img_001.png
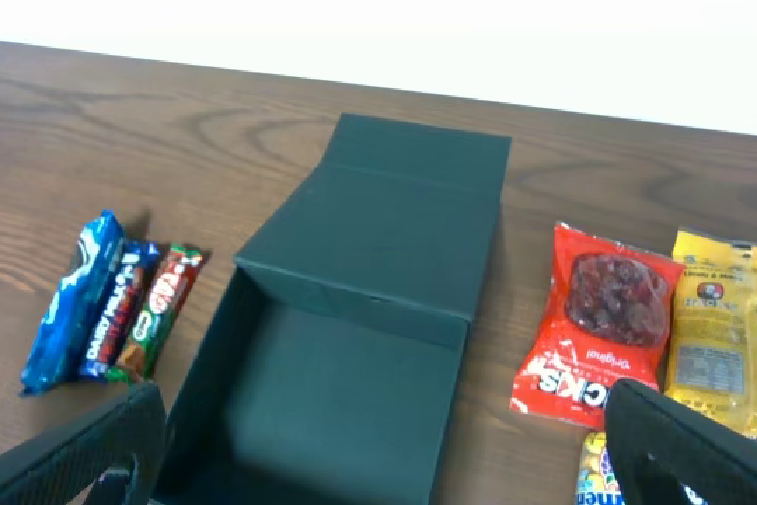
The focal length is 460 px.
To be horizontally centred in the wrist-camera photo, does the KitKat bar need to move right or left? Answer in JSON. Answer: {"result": "right"}
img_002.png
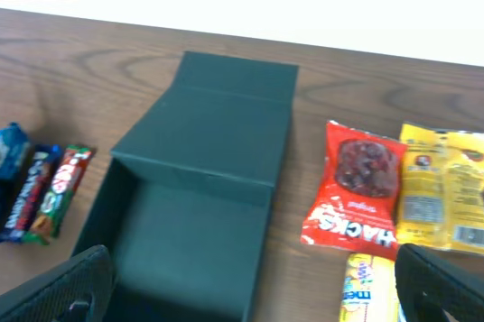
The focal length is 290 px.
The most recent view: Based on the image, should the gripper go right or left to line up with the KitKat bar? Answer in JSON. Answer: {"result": "left"}
